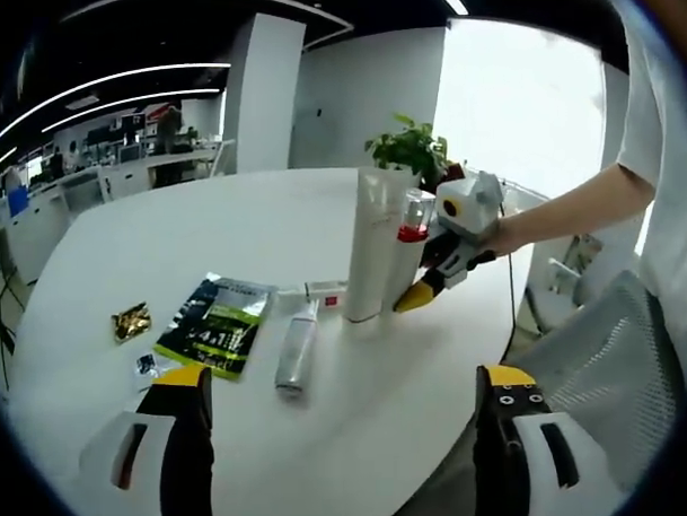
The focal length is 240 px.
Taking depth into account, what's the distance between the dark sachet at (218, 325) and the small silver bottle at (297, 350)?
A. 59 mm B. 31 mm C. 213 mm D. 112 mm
D

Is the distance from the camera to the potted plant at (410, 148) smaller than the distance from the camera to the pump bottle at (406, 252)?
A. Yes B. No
B

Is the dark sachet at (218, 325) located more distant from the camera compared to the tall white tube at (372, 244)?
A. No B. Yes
B

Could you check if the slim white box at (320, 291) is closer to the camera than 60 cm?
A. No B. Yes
B

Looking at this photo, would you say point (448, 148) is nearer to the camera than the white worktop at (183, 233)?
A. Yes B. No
B

